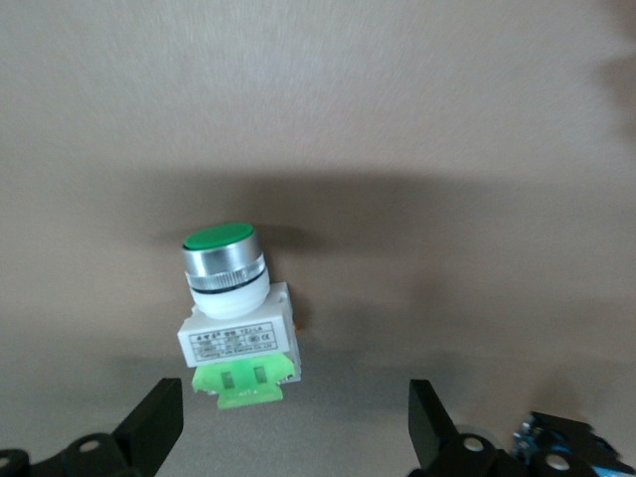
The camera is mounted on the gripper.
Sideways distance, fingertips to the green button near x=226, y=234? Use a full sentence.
Taken left-right from the claw, the green button near x=226, y=234 is located 22 mm left.
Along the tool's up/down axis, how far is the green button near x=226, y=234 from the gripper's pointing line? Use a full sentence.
The gripper's vertical error to the green button near x=226, y=234, expressed in its own frame, is 68 mm up.
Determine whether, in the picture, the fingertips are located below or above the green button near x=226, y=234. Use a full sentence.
In the picture, the fingertips are below the green button near x=226, y=234.
